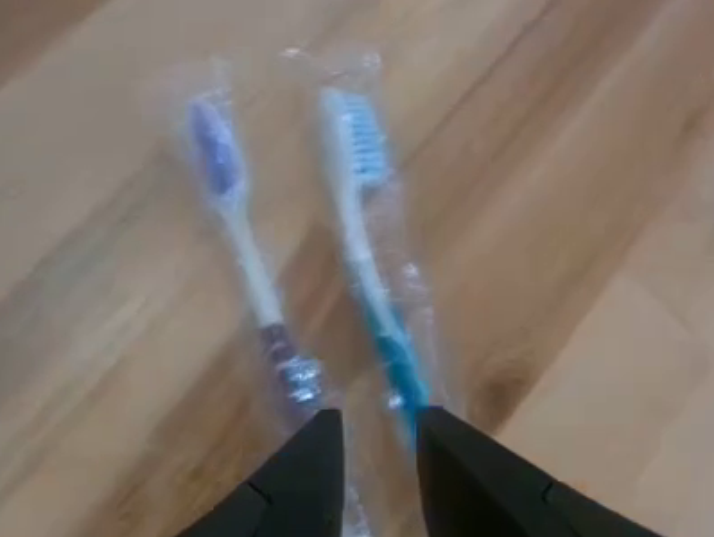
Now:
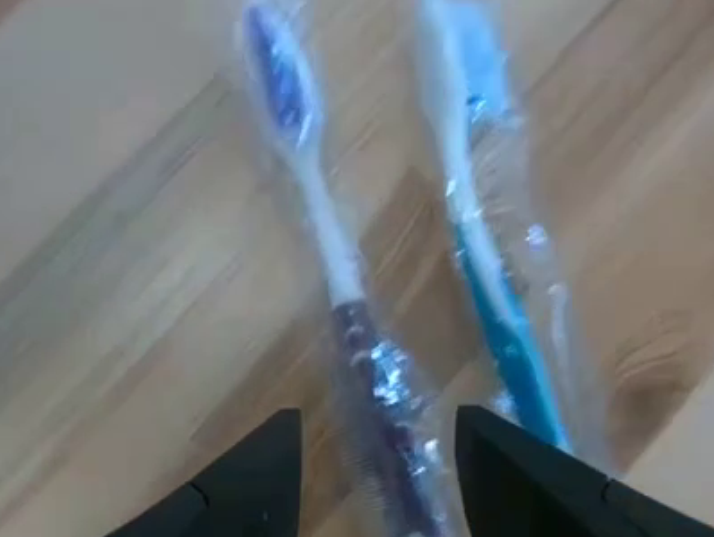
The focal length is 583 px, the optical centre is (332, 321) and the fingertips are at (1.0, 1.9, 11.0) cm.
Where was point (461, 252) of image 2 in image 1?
[357, 284]
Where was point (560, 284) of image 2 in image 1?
[430, 307]
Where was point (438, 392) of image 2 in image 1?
[343, 393]
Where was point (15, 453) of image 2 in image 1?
out of view
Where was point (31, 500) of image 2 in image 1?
[11, 496]
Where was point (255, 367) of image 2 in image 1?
[199, 377]
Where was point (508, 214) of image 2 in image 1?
[392, 255]
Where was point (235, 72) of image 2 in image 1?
[176, 147]
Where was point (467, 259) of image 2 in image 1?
[361, 290]
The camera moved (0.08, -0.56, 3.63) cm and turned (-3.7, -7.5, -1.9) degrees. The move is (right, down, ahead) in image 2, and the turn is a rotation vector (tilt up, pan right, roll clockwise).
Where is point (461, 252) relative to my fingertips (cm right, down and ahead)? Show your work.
Match in image 1: (357, 284)
Lens distortion: small
With the camera's turn undone = (357, 284) rotated by (3.7, 7.5, 1.9) degrees = (437, 247)
Shift in x = 437 - 461 = -24 px
Pixels from centre = 437 - 332 = 105 px
Depth = (focal length * move right - pixels from centre * move ahead) / shift = (583 * 0.08 - 105 * 3.63) / (-24) = (46.64 - 381.15) / (-24) = -334.51 / (-24) = 13.9 cm
Right of the camera = (x - centre x) * depth / focal length = (461 - 332) * 13.9 / 583 = 3.1 cm
Down from the camera = (y - centre y) * depth / focal length = (252 - 321) * 13.9 / 583 = -1.6 cm
Offset = (right, down, depth) - fingertips = (3.1, -1.6, 13.9) - (1.0, 1.9, 11.0) = (2.1, -3.5, 2.9) cm
Would the fingertips close on that exact spot? no
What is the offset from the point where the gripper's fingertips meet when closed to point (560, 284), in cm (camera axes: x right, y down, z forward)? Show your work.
Match in image 1: (430, 307)
Lens distortion: small
With the camera's turn undone = (430, 307) rotated by (3.7, 7.5, 1.9) degrees = (512, 273)
Shift in x = 512 - 560 = -48 px
Pixels from centre = 512 - 332 = 180 px
Depth = (focal length * move right - pixels from centre * move ahead) / shift = (583 * 0.08 - 180 * 3.63) / (-48) = (46.64 - 653.4) / (-48) = -606.76 / (-48) = 12.6 cm
Right of the camera = (x - centre x) * depth / focal length = (560 - 332) * 12.6 / 583 = 4.9 cm
Down from the camera = (y - centre y) * depth / focal length = (284 - 321) * 12.6 / 583 = -0.8 cm
Offset = (right, down, depth) - fingertips = (4.9, -0.8, 12.6) - (1.0, 1.9, 11.0) = (3.9, -2.7, 1.6) cm
Would the fingertips close on that exact spot? no
